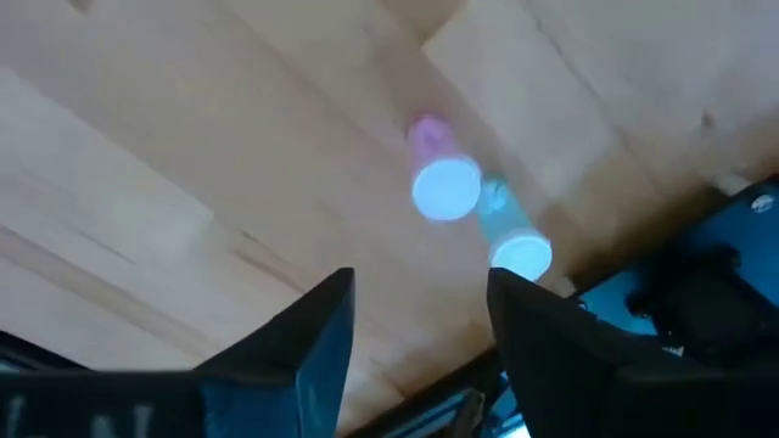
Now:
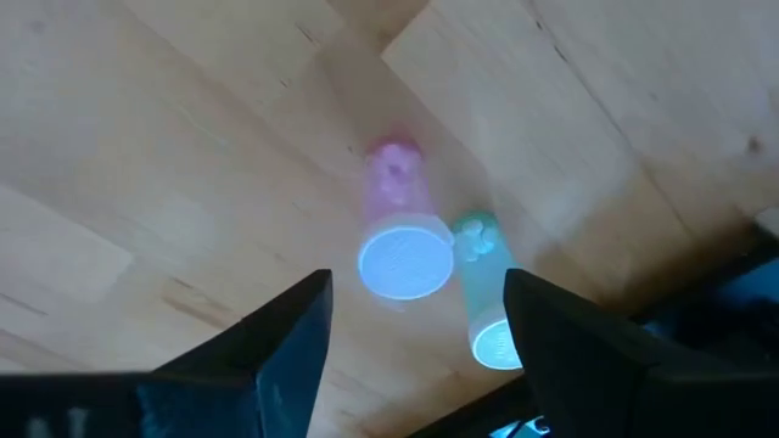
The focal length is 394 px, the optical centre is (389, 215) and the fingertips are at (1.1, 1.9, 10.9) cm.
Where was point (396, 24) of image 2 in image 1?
[433, 24]
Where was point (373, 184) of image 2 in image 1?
[413, 148]
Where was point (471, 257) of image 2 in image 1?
[487, 211]
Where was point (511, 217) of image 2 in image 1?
[520, 177]
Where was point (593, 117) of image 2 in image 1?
[582, 97]
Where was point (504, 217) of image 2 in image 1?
[513, 178]
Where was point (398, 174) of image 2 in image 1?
[432, 141]
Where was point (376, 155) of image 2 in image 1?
[415, 125]
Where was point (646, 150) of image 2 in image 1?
[625, 124]
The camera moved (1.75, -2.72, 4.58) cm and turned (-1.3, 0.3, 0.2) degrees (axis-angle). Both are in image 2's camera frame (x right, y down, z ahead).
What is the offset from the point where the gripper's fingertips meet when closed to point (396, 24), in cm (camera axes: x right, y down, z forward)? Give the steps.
Same point in image 1: (433, 24)
Lens distortion: small
With the camera's turn undone = (433, 24) rotated by (1.3, -0.3, -0.2) degrees = (431, 13)
Disparity in x = 431 - 396 = 35 px
Pixels from centre = 431 - 389 = 42 px
Depth = (focal length * move right - pixels from centre * move ahead) / disparity = (394 * 1.75 - 42 * 4.58) / 35 = (689.5 - 192.36) / 35 = 497.14 / 35 = 14.2 cm
Right of the camera = (x - centre x) * depth / focal length = (396 - 389) * 14.2 / 394 = 0.3 cm
Down from the camera = (y - centre y) * depth / focal length = (24 - 215) * 14.2 / 394 = -6.9 cm
Offset = (right, down, depth) - fingertips = (0.3, -6.9, 14.2) - (1.1, 1.9, 10.9) = (-0.8, -8.8, 3.3) cm
Would the fingertips close on that exact spot? no
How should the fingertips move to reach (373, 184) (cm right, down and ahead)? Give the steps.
Same point in image 1: (413, 148)
Lens distortion: small
With the camera's turn undone = (413, 148) rotated by (1.3, -0.3, -0.2) degrees = (411, 139)
Disparity in y = 139 - 184 = -45 px
Pixels from centre = 139 - 215 = -76 px
Depth = (focal length * move down - pixels from centre * move ahead) / disparity = (394 * (-2.72) - (-76) * 4.58) / (-45) = (-1071.68 - (-348.08)) / (-45) = -723.6 / (-45) = 16.1 cm
Right of the camera = (x - centre x) * depth / focal length = (373 - 389) * 16.1 / 394 = -0.7 cm
Down from the camera = (y - centre y) * depth / focal length = (184 - 215) * 16.1 / 394 = -1.3 cm
Offset = (right, down, depth) - fingertips = (-0.7, -1.3, 16.1) - (1.1, 1.9, 10.9) = (-1.8, -3.2, 5.2) cm
Would the fingertips close on that exact spot? no
